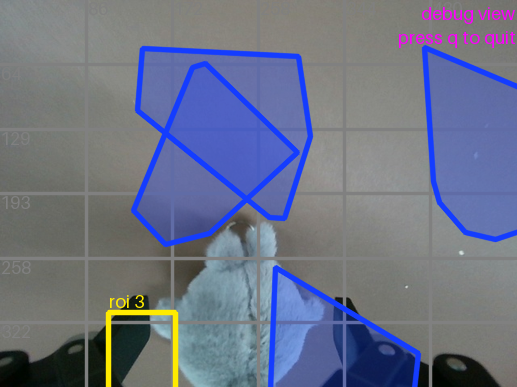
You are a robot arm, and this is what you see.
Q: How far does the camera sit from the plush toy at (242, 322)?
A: 16.6 cm
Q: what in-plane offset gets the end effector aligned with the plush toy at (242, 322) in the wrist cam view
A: 0.1 cm right, 0.5 cm down
